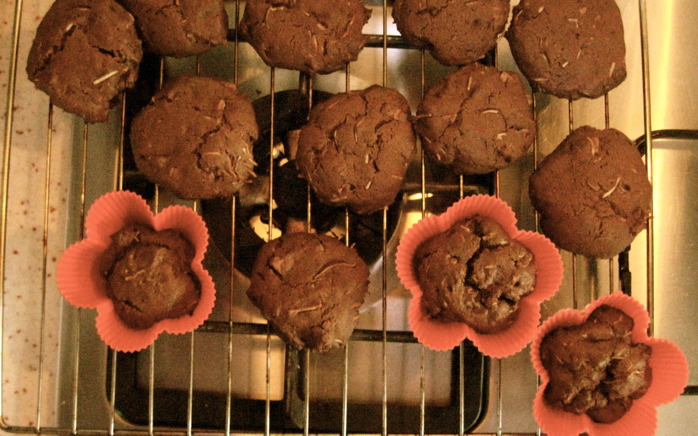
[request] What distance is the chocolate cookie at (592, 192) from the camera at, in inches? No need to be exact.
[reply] Close to 11 inches.
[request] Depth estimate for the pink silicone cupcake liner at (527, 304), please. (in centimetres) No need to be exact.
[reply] It's roughly 27 centimetres from the lens.
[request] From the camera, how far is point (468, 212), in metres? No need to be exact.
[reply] Roughly 0.28 metres from the viewpoint.
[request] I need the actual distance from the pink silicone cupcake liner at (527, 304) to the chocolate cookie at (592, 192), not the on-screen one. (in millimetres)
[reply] Just about 60 millimetres.
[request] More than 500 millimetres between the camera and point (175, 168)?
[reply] nope
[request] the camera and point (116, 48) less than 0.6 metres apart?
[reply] yep
